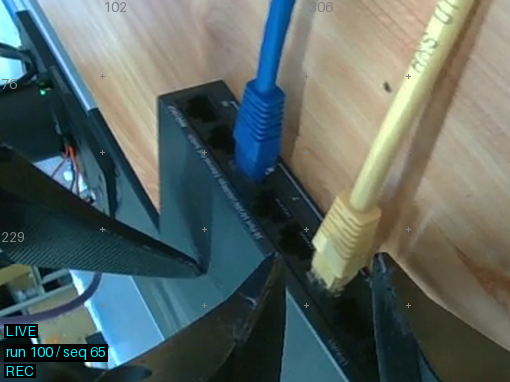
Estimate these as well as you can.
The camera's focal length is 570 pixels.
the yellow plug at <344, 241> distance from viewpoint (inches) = 5.6
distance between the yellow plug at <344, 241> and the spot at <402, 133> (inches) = 1.4
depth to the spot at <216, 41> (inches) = 8.2
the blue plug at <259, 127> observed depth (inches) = 6.4
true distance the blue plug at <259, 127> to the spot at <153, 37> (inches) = 4.8
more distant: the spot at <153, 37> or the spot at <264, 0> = spot at <153, 37>
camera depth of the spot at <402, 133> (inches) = 4.7
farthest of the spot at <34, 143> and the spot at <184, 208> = spot at <34, 143>
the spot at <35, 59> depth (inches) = 19.4
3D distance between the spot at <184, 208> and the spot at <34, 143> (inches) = 11.1
